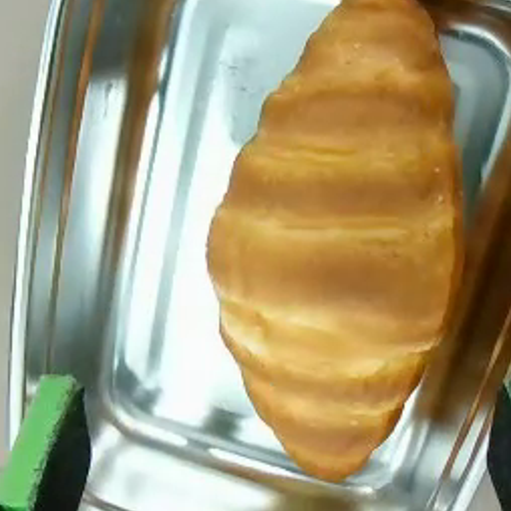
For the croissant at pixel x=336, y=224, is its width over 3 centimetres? Yep
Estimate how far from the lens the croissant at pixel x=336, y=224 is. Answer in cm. 17.5 centimetres
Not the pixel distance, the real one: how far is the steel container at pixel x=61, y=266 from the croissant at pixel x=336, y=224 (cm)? 7.8 centimetres
